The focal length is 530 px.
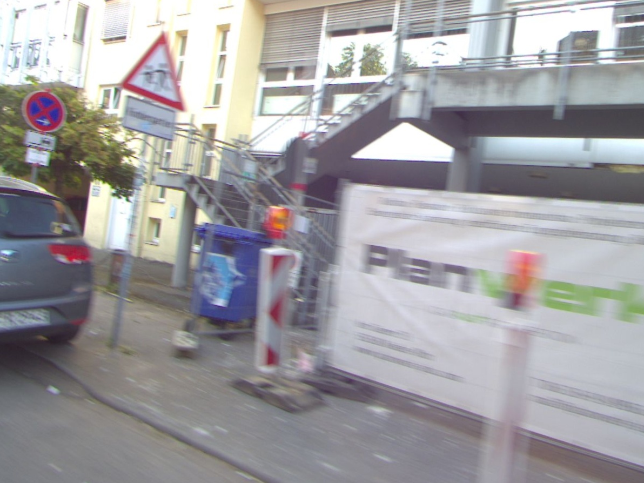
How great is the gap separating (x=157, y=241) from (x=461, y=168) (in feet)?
33.7

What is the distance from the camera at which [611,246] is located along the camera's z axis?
3566 millimetres

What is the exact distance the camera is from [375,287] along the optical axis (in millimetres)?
4891

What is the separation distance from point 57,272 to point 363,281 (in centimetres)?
269

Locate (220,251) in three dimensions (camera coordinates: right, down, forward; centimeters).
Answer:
(-120, 12, 671)

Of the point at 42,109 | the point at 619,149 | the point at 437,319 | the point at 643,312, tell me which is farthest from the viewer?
the point at 619,149

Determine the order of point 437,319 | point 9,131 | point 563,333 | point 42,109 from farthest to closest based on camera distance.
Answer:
point 9,131 → point 42,109 → point 437,319 → point 563,333

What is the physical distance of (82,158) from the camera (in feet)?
39.7

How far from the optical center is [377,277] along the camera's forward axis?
16.1 feet

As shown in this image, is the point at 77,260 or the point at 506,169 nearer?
the point at 77,260

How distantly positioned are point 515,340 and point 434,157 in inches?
342

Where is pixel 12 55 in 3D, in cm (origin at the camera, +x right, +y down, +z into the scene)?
(-1175, -687, 2230)

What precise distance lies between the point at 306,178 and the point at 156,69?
2.10 m

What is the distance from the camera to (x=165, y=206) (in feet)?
55.0

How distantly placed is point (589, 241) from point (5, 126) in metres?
11.7

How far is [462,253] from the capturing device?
4313mm

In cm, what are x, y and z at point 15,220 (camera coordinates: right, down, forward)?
(-251, -16, 481)

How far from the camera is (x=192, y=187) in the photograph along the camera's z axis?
10.7 metres

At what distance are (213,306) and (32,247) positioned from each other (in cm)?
229

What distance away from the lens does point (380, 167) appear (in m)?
15.1

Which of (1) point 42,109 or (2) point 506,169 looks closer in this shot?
(1) point 42,109

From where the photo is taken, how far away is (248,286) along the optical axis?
6.85 metres

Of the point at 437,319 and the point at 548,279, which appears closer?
the point at 548,279
